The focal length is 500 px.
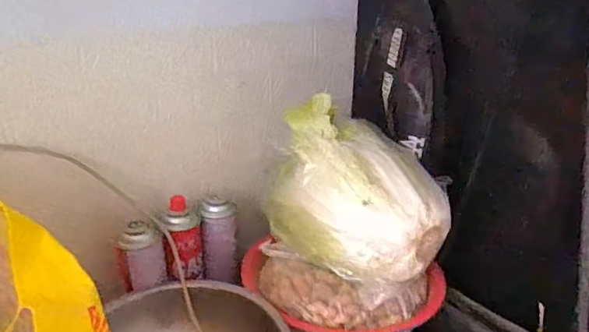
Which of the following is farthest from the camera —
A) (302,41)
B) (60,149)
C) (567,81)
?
(302,41)

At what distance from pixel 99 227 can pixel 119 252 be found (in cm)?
8.6

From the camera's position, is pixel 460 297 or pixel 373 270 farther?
pixel 460 297

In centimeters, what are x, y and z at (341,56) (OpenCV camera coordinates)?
(8.3, -19.3, 88.9)

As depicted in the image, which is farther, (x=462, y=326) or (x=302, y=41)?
(x=302, y=41)

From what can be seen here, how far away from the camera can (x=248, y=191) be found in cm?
89.0

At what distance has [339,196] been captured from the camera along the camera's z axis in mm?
644

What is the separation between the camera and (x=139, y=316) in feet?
2.236

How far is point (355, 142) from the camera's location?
2.263ft

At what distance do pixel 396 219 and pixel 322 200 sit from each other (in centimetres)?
9.7

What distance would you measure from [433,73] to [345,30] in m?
0.204

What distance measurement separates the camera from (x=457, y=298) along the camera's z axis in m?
0.774

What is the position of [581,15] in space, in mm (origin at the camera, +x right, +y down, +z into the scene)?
(341, -178, 599)

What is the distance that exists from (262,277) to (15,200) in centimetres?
36.3

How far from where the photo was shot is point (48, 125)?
70.7 centimetres

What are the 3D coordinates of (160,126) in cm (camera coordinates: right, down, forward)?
(-21.2, -6.3, 80.1)

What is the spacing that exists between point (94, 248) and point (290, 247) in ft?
1.011

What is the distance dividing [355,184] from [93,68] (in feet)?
1.341

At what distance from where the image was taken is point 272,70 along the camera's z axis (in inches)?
33.59

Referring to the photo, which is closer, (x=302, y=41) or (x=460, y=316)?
(x=460, y=316)

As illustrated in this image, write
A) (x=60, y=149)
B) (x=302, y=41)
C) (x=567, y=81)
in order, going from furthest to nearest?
(x=302, y=41), (x=60, y=149), (x=567, y=81)

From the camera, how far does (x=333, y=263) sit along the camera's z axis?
0.677 m

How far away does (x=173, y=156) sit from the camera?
0.823m
